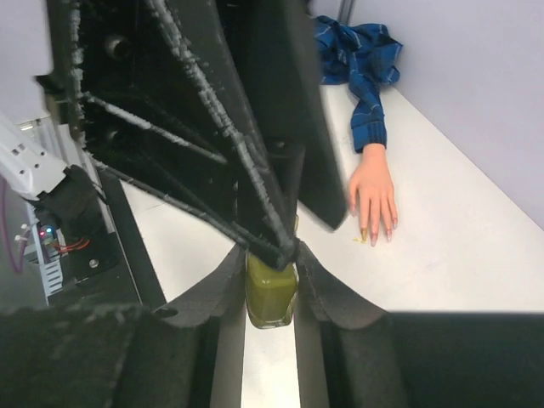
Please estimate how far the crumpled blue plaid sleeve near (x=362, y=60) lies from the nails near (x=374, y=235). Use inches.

17.4 in

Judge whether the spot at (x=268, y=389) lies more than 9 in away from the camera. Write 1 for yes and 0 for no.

1

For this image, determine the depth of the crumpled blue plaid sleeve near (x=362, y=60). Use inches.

31.1 in

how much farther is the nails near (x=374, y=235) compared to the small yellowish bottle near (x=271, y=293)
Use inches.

19.8 in

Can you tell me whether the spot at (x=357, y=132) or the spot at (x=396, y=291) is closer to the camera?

the spot at (x=396, y=291)

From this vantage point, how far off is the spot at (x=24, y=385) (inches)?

1.2 in

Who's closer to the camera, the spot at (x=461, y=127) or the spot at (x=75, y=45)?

the spot at (x=75, y=45)

